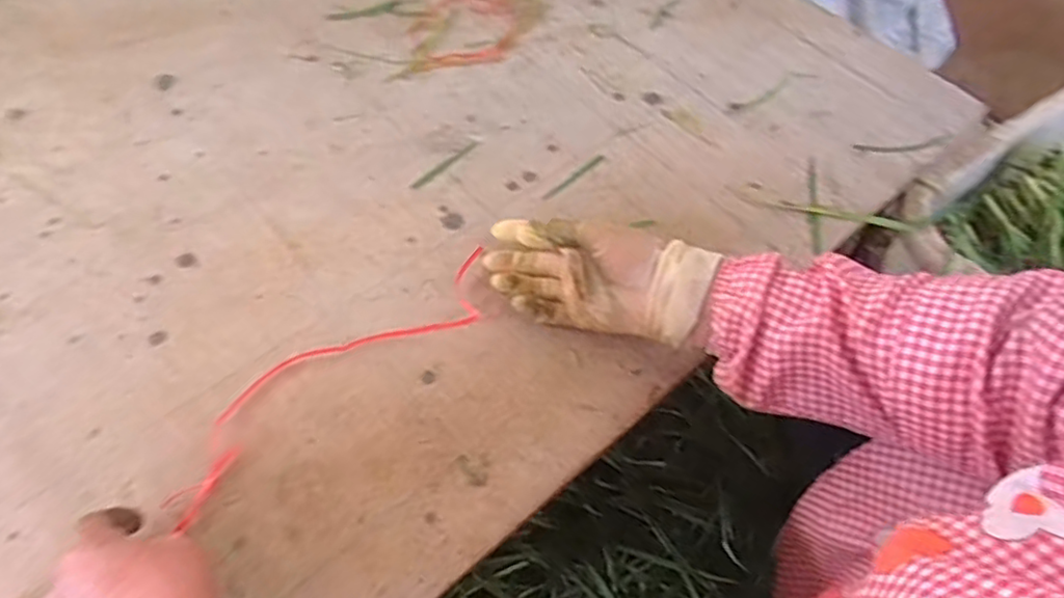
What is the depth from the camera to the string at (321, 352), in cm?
46.9
